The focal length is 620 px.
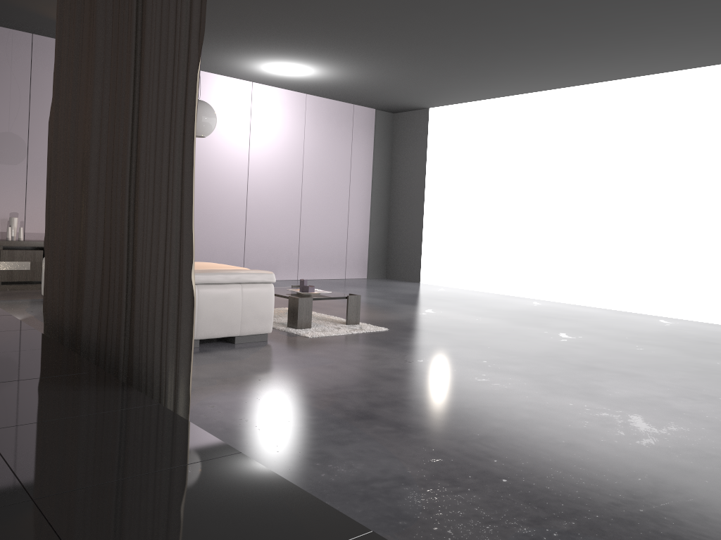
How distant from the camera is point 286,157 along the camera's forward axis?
9.81 meters

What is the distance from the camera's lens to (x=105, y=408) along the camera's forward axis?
1950mm

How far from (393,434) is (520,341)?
286cm

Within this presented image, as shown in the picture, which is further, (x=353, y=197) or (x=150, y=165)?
(x=353, y=197)

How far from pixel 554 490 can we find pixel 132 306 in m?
1.82

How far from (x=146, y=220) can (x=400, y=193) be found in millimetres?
8778

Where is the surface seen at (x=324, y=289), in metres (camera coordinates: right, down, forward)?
(-0.51, 0.71, 8.84)

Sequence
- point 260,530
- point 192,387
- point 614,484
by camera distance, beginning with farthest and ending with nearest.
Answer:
point 192,387
point 614,484
point 260,530

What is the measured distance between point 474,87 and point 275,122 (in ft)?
10.0

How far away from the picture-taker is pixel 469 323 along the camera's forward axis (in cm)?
621

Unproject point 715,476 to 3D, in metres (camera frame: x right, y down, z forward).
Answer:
(1.39, 0.93, 2.44)

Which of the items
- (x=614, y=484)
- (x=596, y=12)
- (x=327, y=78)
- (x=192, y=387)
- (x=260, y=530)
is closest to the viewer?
(x=260, y=530)

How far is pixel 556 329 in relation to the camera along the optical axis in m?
6.12

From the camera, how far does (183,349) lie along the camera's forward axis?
223 centimetres

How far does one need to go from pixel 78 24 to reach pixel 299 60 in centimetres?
488

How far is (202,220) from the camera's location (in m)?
8.92

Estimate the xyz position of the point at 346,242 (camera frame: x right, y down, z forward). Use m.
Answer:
(-0.25, 0.06, 10.69)

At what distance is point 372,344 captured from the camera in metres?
4.86

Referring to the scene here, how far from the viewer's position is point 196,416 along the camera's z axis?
9.38 ft

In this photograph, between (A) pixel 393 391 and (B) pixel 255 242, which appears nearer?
(A) pixel 393 391

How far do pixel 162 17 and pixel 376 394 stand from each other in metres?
2.14

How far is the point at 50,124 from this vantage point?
11.8 ft

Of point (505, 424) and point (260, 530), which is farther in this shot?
point (505, 424)
